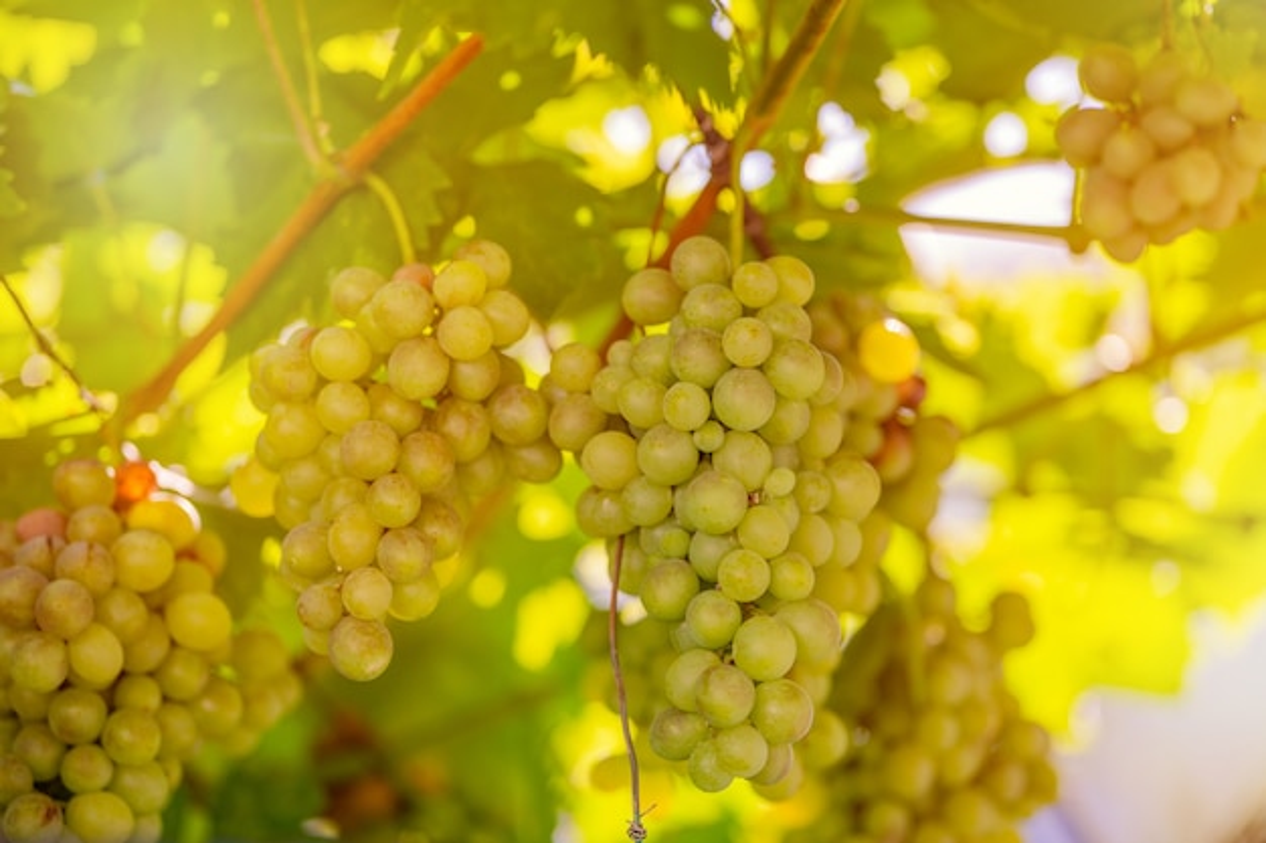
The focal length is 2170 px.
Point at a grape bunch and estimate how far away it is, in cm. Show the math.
Location: (725, 504)
Edge pixels: (688, 241), (765, 791)
Apparent size = √((765 − 688)² + (791 − 241)²) = 555 px
Physical size ≈ 15.7 cm
Distance = focal length × physical size / apparent size = 2170 × 15.7 / 555 = 61.4 cm
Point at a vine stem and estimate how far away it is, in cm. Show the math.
Location: (306, 221)
Edge pixels: (124, 419), (476, 35)
Apparent size = √((476 − 124)² + (419 − 35)²) = 521 px
Physical size ≈ 17.7 cm
Distance = focal length × physical size / apparent size = 2170 × 17.7 / 521 = 73.7 cm
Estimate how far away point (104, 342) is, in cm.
84.5
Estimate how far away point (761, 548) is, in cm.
60.2
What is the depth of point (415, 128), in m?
0.749
